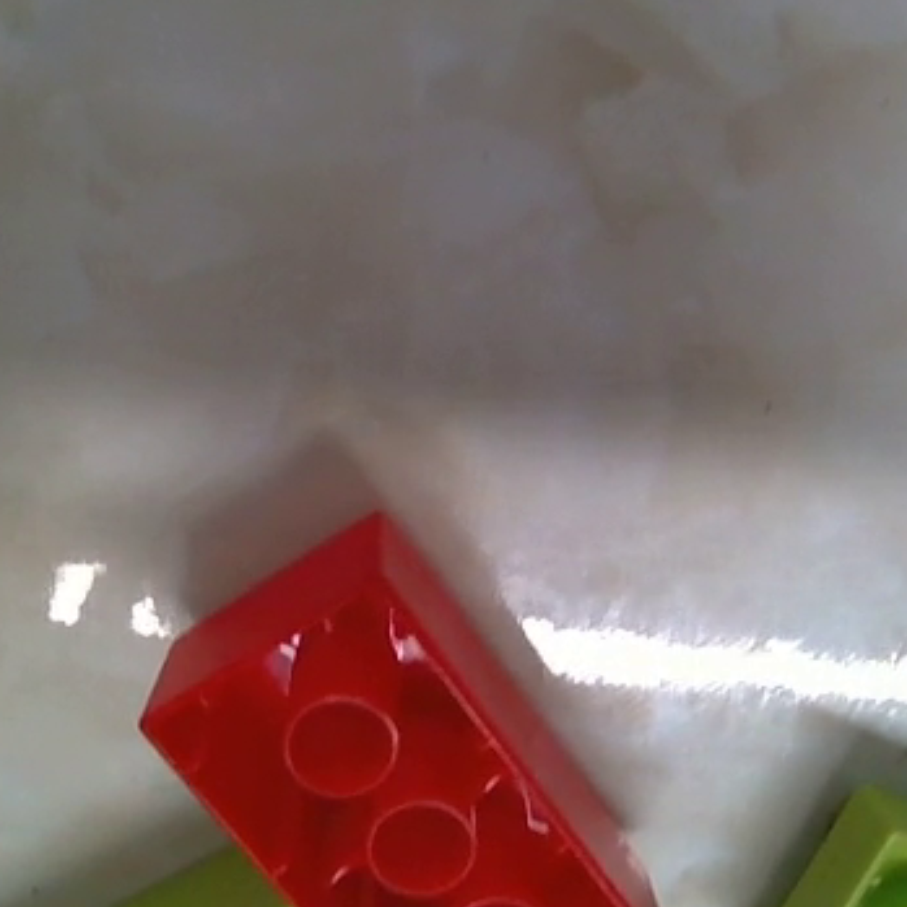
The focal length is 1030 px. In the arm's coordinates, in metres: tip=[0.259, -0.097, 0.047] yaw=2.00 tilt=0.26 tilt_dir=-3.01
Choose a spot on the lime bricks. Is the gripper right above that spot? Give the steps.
Lime bricks: at (903, 897)
Going straight down, the gripper lands at: (436, 615)
Gap right in the image ≈ 0.061 m
Gap up in the image ≈ -0.044 m
Image right, in the arm's axes = (cos(yaw), sin(yaw)) = (cos(2.00), sin(2.00)) = (-0.416, 0.909)
Image up, in the arm's axes = (-sin(yaw), cos(yaw)) = (-0.909, -0.416)
Move = gap right × image right + gap up × image up = 0.061 × (-0.416, 0.909) + (-0.044) × (-0.909, -0.416) = (0.015, 0.074) m
New position = tip + move = (0.259, -0.097) + (0.015, 0.074) = (0.274, -0.023) m
Distance to move = √(0.015² + 0.074²) = 0.076 m
Lined up (within 0.02 m)? 0.076 ≥ 0.02, so no
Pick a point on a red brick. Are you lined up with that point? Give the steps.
Red brick: at (396, 780)
Going straight down, the gripper lands at: (436, 615)
Gap right in the image ≈ -0.005 m
Gap up in the image ≈ -0.020 m
Image right, in the arm's axes = (cos(yaw), sin(yaw)) = (cos(2.00), sin(2.00)) = (-0.416, 0.909)
Image up, in the arm's axes = (-sin(yaw), cos(yaw)) = (-0.909, -0.416)
Move = gap right × image right + gap up × image up = -0.005 × (-0.416, 0.909) + (-0.020) × (-0.909, -0.416) = (0.020, 0.004) m
New position = tip + move = (0.259, -0.097) + (0.020, 0.004) = (0.279, -0.093) m
Distance to move = √(0.020² + 0.004²) = 0.02040 m
Lined up (within 0.02 m)? 0.02040 ≥ 0.02, so no
